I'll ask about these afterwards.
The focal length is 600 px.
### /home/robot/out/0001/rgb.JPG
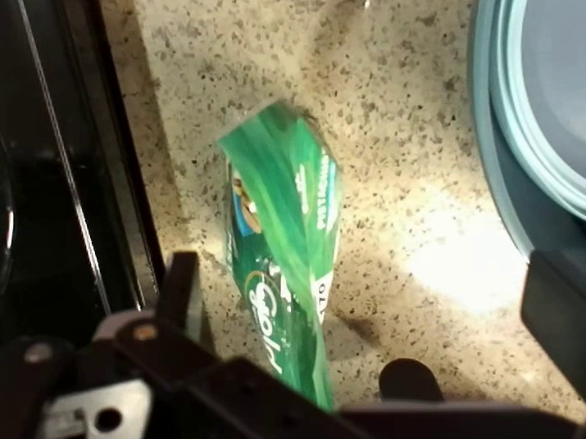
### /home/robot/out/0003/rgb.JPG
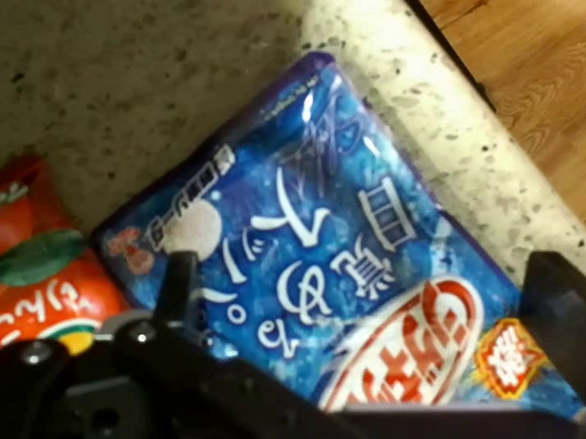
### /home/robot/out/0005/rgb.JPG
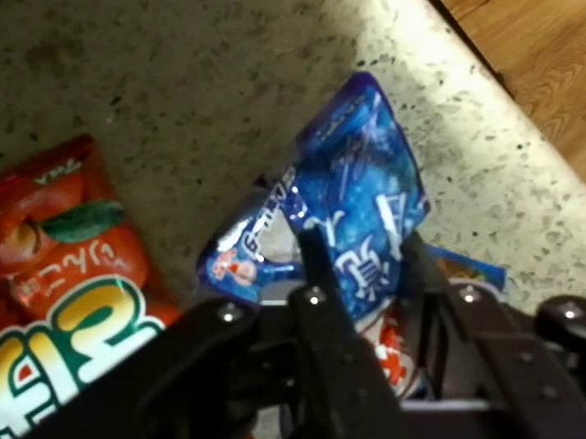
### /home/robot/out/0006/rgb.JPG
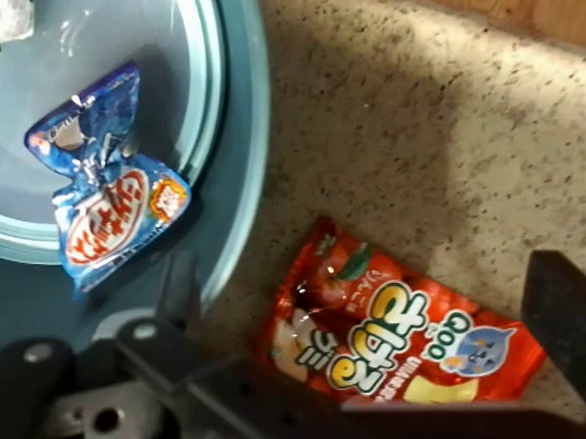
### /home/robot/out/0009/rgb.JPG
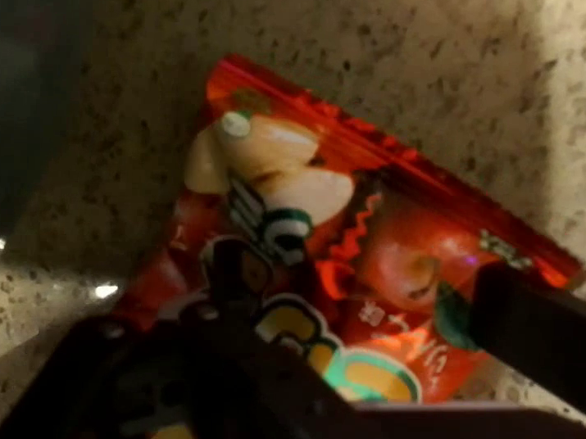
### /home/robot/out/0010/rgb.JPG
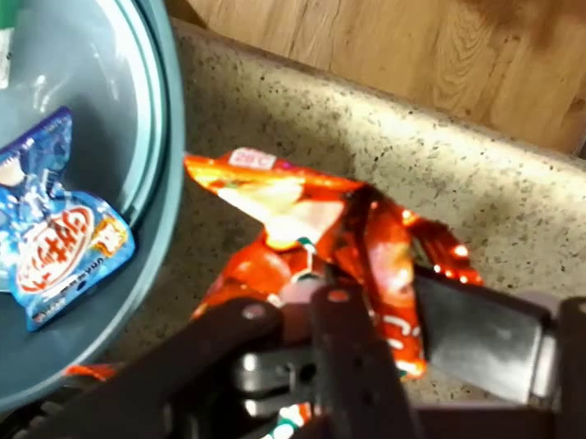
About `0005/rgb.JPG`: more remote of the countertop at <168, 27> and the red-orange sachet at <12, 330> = countertop
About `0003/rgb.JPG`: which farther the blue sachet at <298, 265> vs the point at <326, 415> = blue sachet at <298, 265>
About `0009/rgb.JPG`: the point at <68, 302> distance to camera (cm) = 18.6
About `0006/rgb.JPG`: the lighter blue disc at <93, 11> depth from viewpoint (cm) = 30.0
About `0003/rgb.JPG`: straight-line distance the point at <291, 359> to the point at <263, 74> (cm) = 8.1
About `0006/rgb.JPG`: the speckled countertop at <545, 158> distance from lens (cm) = 31.3
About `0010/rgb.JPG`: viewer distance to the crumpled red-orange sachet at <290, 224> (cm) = 16.6
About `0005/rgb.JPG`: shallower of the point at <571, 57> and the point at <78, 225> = point at <78, 225>
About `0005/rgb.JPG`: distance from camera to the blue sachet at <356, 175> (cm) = 17.1
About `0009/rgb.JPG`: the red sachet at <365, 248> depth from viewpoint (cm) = 13.8
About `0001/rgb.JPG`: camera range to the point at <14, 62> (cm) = 27.1
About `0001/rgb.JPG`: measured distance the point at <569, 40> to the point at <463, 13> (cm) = 5.6
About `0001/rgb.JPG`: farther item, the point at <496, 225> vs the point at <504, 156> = point at <496, 225>
